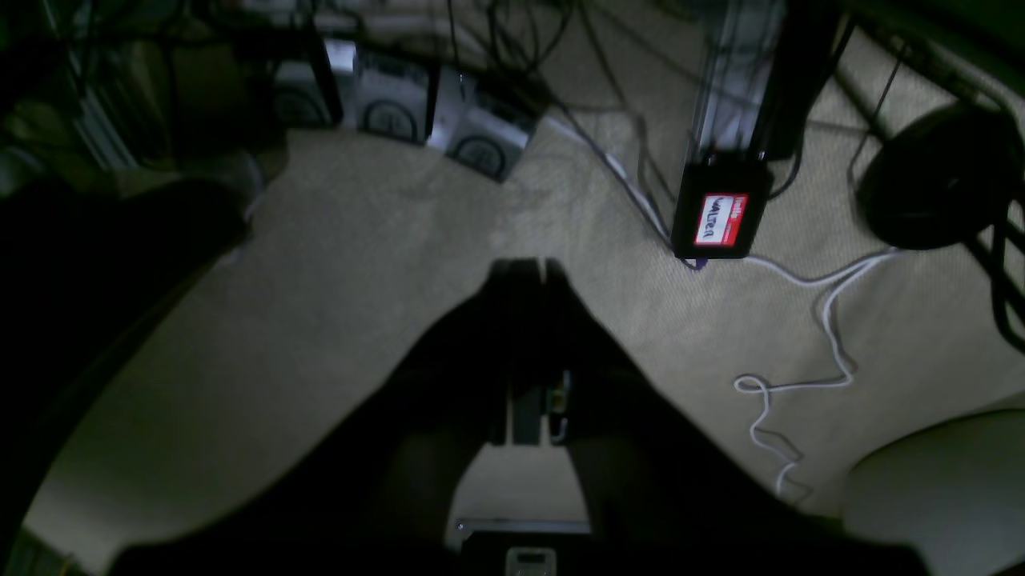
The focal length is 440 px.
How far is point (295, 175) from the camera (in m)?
0.68
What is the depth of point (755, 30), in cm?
44.5
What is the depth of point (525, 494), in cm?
119.5
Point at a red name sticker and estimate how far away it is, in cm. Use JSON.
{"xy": [724, 205], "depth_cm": 55.5}
